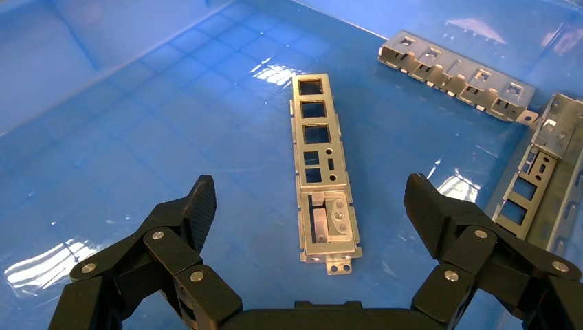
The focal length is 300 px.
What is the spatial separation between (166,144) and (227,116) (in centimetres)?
5.0

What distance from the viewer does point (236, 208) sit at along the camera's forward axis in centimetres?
19.4

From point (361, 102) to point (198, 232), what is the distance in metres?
0.170

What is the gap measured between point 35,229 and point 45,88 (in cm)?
11.6

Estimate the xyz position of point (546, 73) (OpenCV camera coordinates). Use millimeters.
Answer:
(189, -71, 220)

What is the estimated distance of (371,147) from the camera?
0.219 m

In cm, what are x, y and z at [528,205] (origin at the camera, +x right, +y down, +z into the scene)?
(14.5, 2.2, 18.2)

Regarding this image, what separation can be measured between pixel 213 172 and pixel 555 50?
0.254 meters

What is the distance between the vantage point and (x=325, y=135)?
21.0 cm

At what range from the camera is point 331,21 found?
0.301 meters

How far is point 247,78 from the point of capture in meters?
0.259

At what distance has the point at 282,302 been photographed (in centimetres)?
16.4

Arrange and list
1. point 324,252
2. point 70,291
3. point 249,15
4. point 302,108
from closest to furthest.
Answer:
point 70,291, point 324,252, point 302,108, point 249,15

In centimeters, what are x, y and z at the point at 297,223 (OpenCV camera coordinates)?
(0.3, 3.5, 18.8)

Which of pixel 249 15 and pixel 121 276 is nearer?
pixel 121 276

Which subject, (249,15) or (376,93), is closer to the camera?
(376,93)

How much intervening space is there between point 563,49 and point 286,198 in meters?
0.216

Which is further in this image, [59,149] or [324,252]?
[59,149]

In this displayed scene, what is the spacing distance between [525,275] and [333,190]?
9.9 cm

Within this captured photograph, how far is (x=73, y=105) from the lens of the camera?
242 mm

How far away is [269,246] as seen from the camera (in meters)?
0.181

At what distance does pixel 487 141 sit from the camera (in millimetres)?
220

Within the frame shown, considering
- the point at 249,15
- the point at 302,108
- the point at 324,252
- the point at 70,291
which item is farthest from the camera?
the point at 249,15
